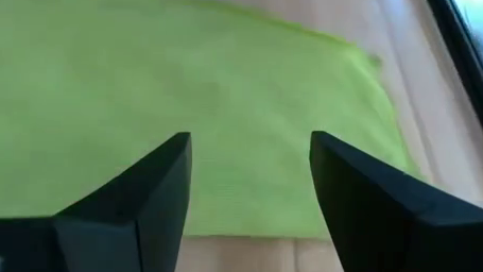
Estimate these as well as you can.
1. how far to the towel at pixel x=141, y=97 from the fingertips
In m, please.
It's 0.095 metres.
